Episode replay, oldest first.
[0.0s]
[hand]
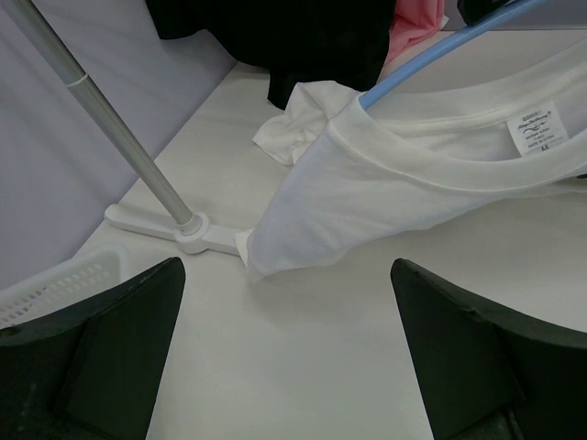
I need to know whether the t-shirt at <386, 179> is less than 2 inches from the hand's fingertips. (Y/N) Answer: N.
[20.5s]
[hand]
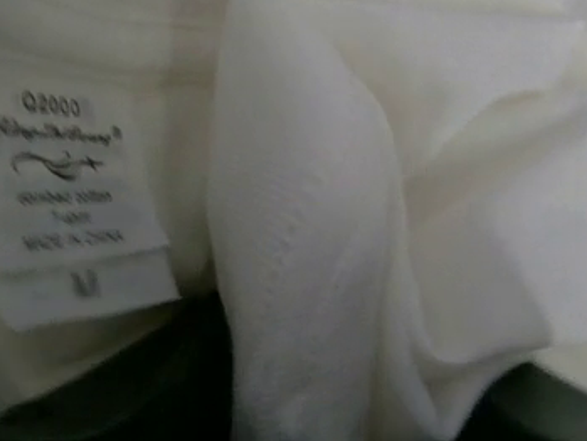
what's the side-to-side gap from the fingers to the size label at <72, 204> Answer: That's 1.5 inches to the left.
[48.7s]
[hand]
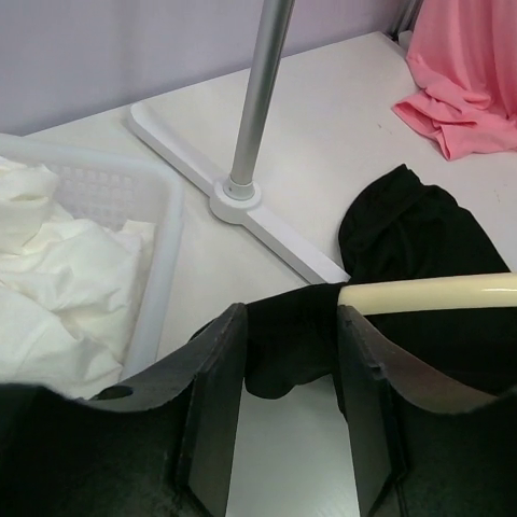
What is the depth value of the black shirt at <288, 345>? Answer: 6.6 inches from the camera.
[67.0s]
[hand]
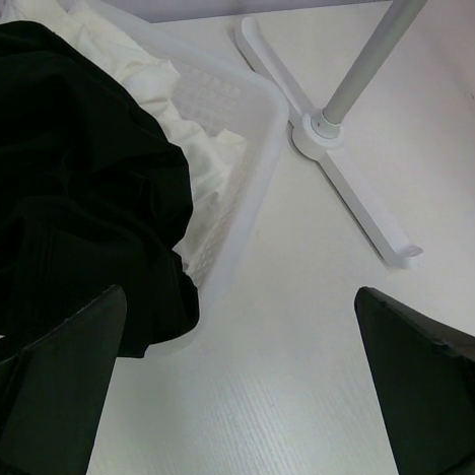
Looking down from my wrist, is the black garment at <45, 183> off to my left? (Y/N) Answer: Y.
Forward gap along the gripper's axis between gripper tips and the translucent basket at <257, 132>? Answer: That'd be 9.4 inches.
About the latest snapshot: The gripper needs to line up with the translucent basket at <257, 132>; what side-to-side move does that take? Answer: Maybe 0.3 inches to the right.
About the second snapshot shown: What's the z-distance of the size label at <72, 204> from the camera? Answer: It's roughly 4.0 inches from the lens.
